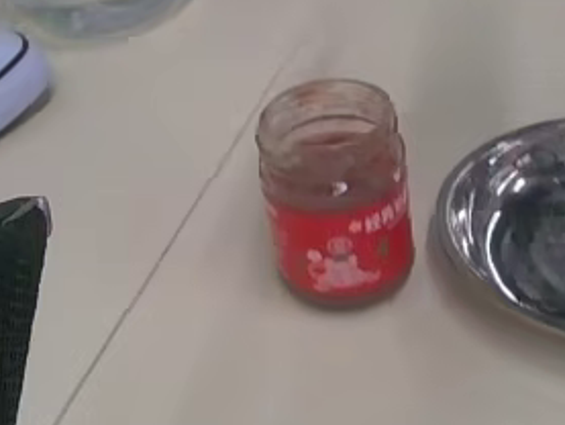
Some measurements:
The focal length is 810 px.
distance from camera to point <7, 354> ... 3 in
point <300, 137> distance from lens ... 11 in
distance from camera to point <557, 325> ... 11 in
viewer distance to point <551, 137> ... 14 in
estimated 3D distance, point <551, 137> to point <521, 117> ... 3 in
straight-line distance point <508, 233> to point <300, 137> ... 4 in
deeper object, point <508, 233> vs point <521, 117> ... point <521, 117>
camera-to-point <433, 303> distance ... 13 in
